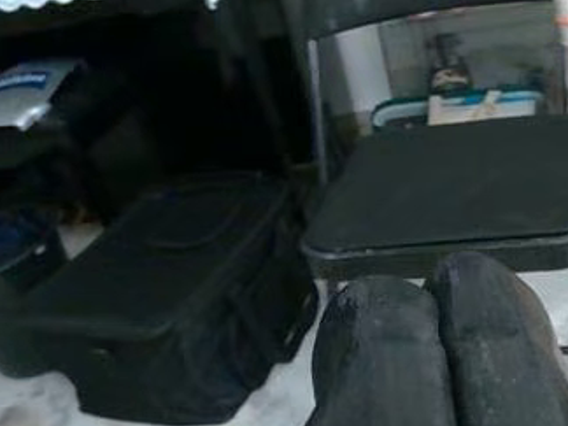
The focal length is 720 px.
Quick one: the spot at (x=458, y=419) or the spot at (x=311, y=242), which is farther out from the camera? The spot at (x=311, y=242).
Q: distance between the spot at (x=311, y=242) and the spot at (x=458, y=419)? ~843 millimeters.
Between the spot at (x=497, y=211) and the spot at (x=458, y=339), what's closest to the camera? The spot at (x=458, y=339).
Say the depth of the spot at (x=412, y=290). ~85 millimeters.
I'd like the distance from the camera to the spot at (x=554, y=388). ~66 millimeters.
